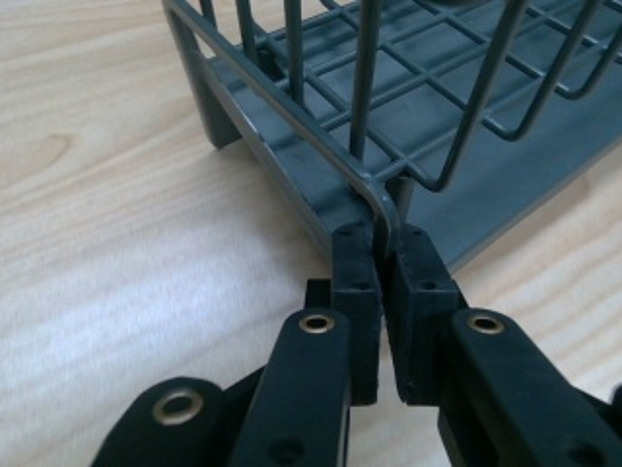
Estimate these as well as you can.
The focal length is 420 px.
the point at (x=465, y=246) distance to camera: 0.117 m
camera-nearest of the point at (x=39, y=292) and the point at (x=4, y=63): the point at (x=39, y=292)
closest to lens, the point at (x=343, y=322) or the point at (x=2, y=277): the point at (x=343, y=322)
